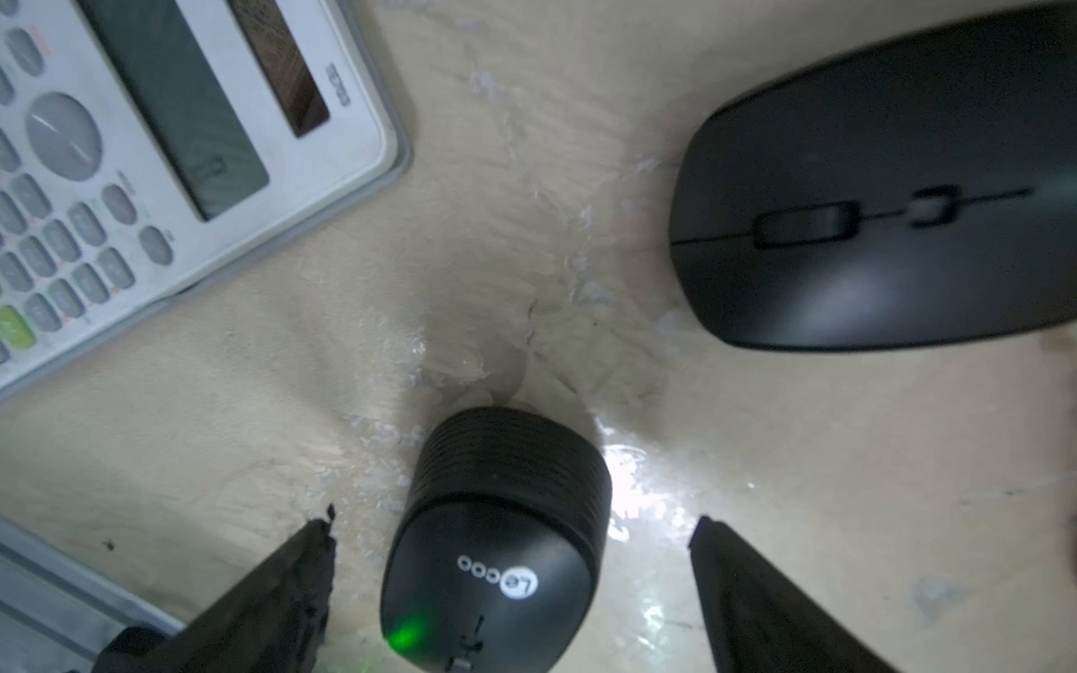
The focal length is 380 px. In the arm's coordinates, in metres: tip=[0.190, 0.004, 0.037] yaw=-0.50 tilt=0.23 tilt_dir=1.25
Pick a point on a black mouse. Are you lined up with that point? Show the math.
Black mouse: at (495, 542)
Where the gripper would land: (523, 539)
Offset right in the image: about -0.007 m
Offset up in the image: about 0.002 m
Image right, in the arm's axes = (cos(yaw), sin(yaw)) = (cos(-0.50), sin(-0.50)) = (0.878, -0.479)
Image up, in the arm's axes = (-sin(yaw), cos(yaw)) = (0.479, 0.878)
Move = offset right * image right + offset up * image up = -0.007 * (0.878, -0.479) + 0.002 * (0.479, 0.878) = (-0.005, 0.005) m
New position = tip + move = (0.190, 0.004) + (-0.005, 0.005) = (0.185, 0.009) m
Distance to move = sqrt((-0.005)^2 + 0.005^2) = 0.007 m
Lined up (within 0.02 m)? 0.007 < 0.02, so yes
